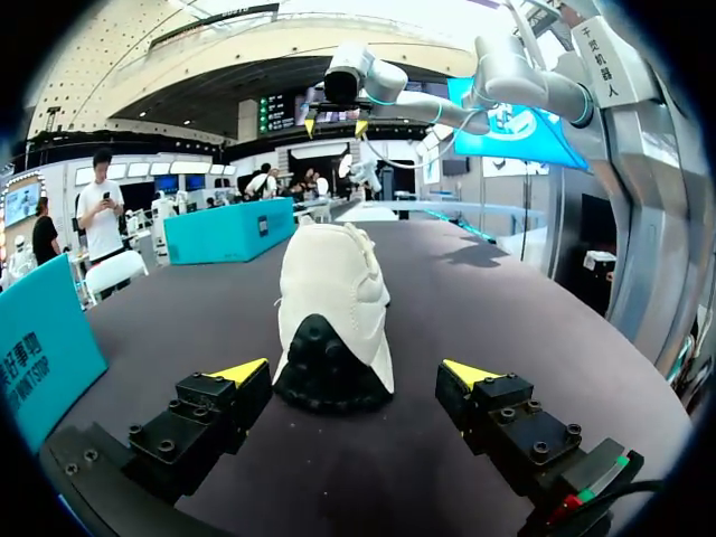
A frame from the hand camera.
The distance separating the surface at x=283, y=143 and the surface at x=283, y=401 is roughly 778 centimeters.
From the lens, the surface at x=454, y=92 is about 120 centimeters away.
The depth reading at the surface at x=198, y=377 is 7 centimeters.
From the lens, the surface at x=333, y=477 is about 10 centimeters away.
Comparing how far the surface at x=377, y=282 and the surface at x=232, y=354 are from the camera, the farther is the surface at x=232, y=354.
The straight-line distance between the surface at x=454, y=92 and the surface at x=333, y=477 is 193 centimeters.
